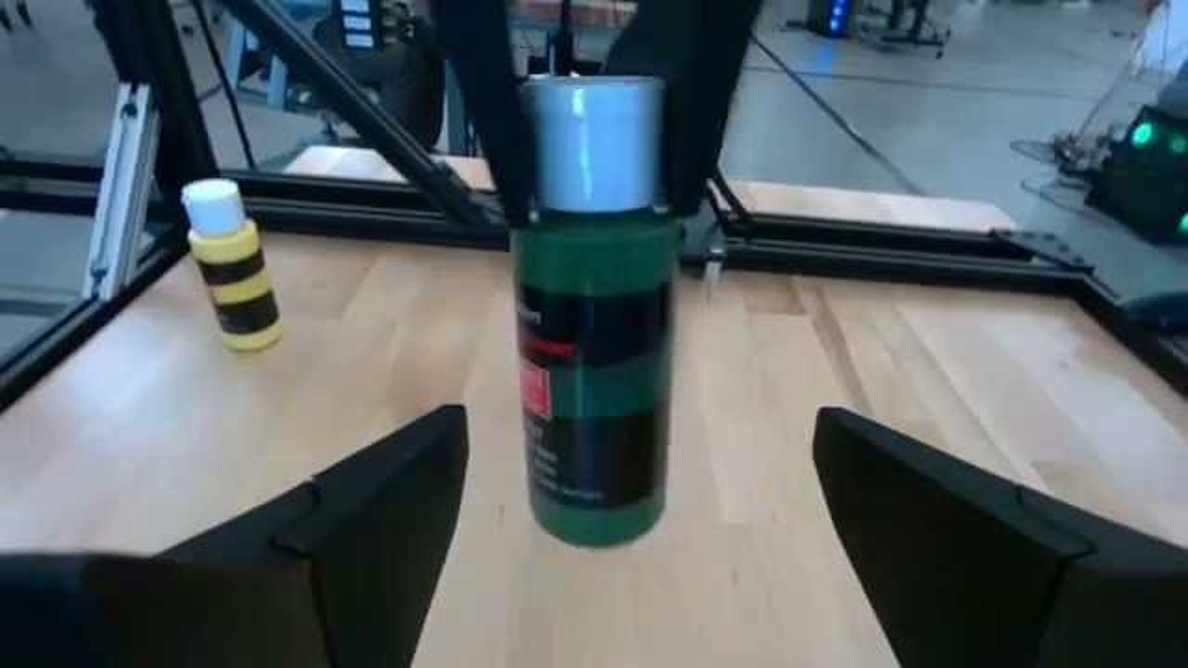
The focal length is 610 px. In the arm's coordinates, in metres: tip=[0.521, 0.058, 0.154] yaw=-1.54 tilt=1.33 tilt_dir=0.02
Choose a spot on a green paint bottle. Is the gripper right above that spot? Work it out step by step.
Green paint bottle: pixel (594, 372)
Going straight down, the gripper lands: below the image
Error right in the image ≈ -0.011 m
Error up in the image ≈ 0.011 m
Image right, in the arm's axes = (cos(yaw), sin(yaw)) = (cos(-1.54), sin(-1.54)) = (0.031, -1.000)
Image up, in the arm's axes = (-sin(yaw), cos(yaw)) = (1.000, 0.031)
Move = error right · image right + error up · image up = -0.011 · (0.031, -1.000) + 0.011 · (1.000, 0.031) = (0.011, 0.011) m
Target = tip + move = (0.521, 0.058) + (0.011, 0.011) = (0.532, 0.069) m
Length of the move = √(0.011² + 0.011²) = 0.016 m
Lined up (within 0.02 m)? 0.016 < 0.02, so yes
